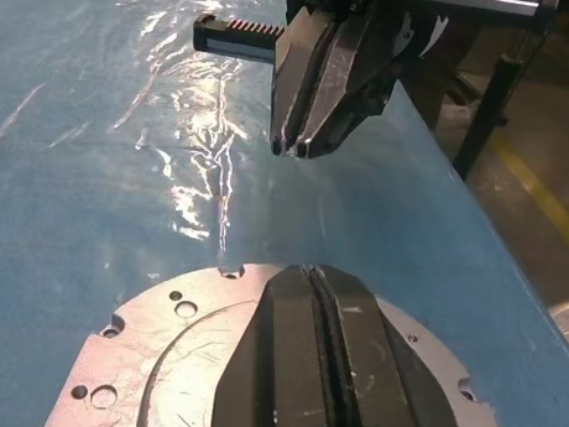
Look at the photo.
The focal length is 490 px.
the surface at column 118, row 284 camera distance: 6.6 in.
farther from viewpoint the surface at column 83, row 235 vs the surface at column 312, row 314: The surface at column 83, row 235.
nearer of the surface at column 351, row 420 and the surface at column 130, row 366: The surface at column 351, row 420.
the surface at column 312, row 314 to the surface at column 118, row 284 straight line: 4.4 in.
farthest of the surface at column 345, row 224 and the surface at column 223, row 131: The surface at column 223, row 131.
